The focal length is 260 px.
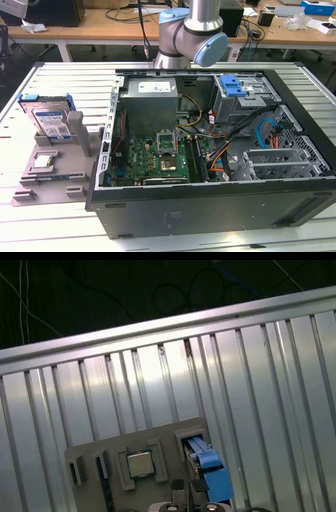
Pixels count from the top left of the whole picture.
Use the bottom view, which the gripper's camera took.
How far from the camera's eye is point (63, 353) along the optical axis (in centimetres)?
38.1

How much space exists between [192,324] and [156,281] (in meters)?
0.94

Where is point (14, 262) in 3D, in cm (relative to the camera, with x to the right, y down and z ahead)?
(-73.2, -59.0, 122.5)

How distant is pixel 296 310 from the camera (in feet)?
1.28

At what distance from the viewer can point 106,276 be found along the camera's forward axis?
1.23 meters

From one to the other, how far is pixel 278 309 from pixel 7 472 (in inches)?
18.72

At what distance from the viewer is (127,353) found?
1.250 feet

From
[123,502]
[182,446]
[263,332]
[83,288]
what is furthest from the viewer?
[83,288]

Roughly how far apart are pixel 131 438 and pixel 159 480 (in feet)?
0.23

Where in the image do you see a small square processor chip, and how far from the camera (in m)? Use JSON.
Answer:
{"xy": [139, 463], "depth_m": 0.350}

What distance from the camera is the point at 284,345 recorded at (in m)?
0.39

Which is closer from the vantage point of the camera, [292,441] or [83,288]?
[292,441]

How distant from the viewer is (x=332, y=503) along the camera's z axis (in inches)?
14.78

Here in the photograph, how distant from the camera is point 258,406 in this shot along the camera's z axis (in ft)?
1.25

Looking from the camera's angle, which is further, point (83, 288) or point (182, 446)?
point (83, 288)

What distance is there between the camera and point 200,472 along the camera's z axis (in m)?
0.22

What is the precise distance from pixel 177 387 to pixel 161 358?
0.163 ft

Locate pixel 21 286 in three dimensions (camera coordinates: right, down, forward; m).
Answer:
(-0.695, -0.471, 1.220)

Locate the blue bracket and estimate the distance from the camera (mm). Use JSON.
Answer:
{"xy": [209, 473], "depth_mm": 214}
